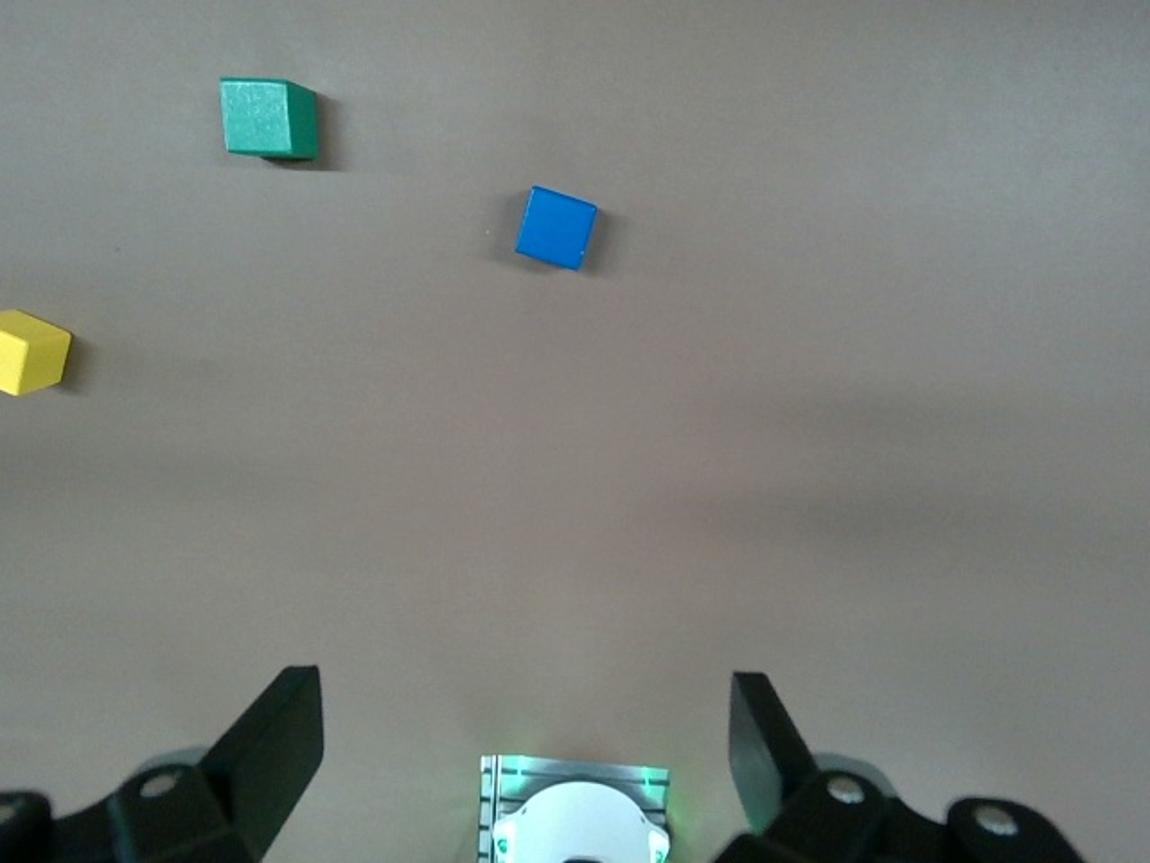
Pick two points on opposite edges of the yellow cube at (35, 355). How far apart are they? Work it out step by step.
Physical span ≈ 5.9 cm
Edge pixels: (35, 319), (35, 389)
Apparent span = 389 − 319 = 70 px
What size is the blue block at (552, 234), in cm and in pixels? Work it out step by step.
Physical span ≈ 5.0 cm
Edge pixels: (545, 261), (565, 194)
Apparent span = √((565 − 545)² + (261 − 194)²) = 70 px
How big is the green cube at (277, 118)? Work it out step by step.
Physical span ≈ 6.5 cm
Edge pixels: (224, 117), (317, 120)
Apparent span = √((317 − 224)² + (120 − 117)²) = 93 px
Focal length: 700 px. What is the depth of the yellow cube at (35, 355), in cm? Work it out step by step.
Distance from the camera = focal length × physical span ÷ apparent span = 700 × 5.9 ÷ 70 = 59.0 cm
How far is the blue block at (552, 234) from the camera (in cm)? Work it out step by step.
Distance from the camera = focal length × physical span ÷ apparent span = 700 × 5.0 ÷ 70 = 50.0 cm
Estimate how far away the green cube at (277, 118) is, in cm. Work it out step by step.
Distance from the camera = focal length × physical span ÷ apparent span = 700 × 6.5 ÷ 93 = 48.9 cm
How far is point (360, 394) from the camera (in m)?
0.601
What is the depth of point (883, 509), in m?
0.623
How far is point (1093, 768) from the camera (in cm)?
70.3
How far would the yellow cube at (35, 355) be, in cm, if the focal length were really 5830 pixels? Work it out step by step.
Distance from the camera = focal length × physical span ÷ apparent span = 5830 × 5.9 ÷ 70 = 491.4 cm
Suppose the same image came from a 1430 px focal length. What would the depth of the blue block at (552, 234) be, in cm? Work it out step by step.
Distance from the camera = focal length × physical span ÷ apparent span = 1430 × 5.0 ÷ 70 = 102.1 cm
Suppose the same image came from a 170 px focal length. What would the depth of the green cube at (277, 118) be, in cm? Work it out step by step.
Distance from the camera = focal length × physical span ÷ apparent span = 170 × 6.5 ÷ 93 = 11.9 cm
